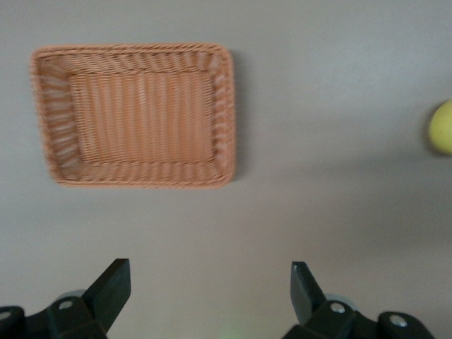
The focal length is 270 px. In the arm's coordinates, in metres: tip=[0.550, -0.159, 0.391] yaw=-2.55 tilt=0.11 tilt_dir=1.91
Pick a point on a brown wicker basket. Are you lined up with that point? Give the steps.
Brown wicker basket: at (134, 116)
Spot straight below the gripper: (227, 171)
Gap right in the picture ≈ -0.181 m
Gap up in the picture ≈ 0.100 m
Picture right, in the arm's axes = (cos(yaw), sin(yaw)) = (cos(-2.55), sin(-2.55)) = (-0.830, -0.558)
Picture up, in the arm's axes = (-sin(yaw), cos(yaw)) = (0.558, -0.830)
Move = gap right × picture right + gap up × picture up = -0.181 × (-0.830, -0.558) + 0.100 × (0.558, -0.830) = (0.206, 0.018) m
Goal = tip + move = (0.550, -0.159) + (0.206, 0.018) = (0.756, -0.141) m
Distance to move = √(0.206² + 0.018²) = 0.207 m
Lined up (within 0.02 m)? 0.207 ≥ 0.02, so no
